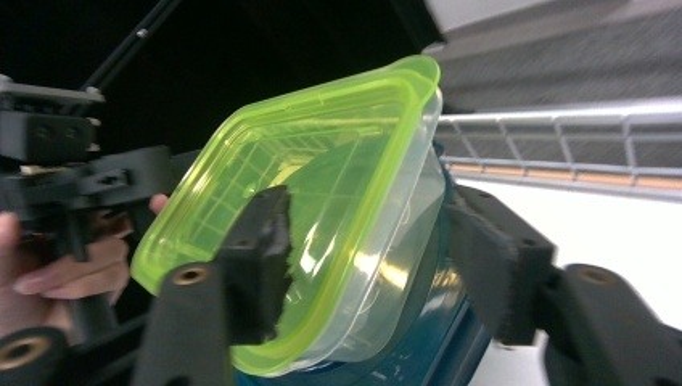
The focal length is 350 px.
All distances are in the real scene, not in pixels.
I want to know how far the point at <143, 111> is from the point at <50, 166>. Roughly is fine.
894 millimetres.
Depth to the point at <143, 111>, please. Roughly is fine.
1009 millimetres.
Is the camera closer to the point at <102, 195> than to the point at <50, 166>? (Y/N)
Y.
Give me the depth of the point at <632, 18>. Roughly is fine.
1221 millimetres.
Which is at a greater distance from the camera, the point at <637, 225> or the point at <454, 63>?
The point at <454, 63>.
Give the depth of the point at <497, 330> relative to the camera. Roughly is fine.
80 millimetres.
